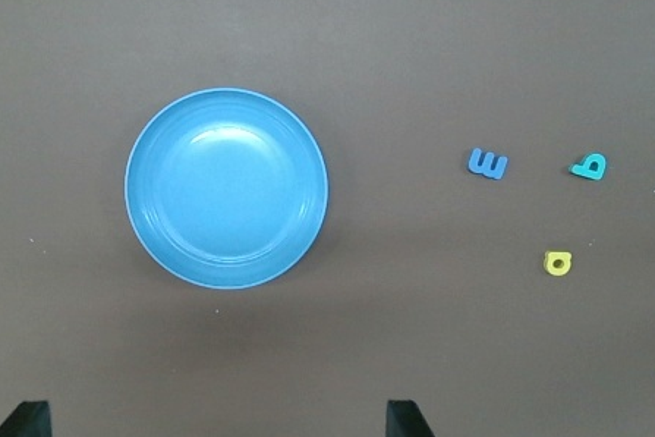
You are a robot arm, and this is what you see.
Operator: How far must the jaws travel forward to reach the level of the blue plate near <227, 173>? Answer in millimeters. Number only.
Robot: 411
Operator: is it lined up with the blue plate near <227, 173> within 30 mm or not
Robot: no
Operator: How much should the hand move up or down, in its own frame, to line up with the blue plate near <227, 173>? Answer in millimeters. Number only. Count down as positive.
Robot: -51
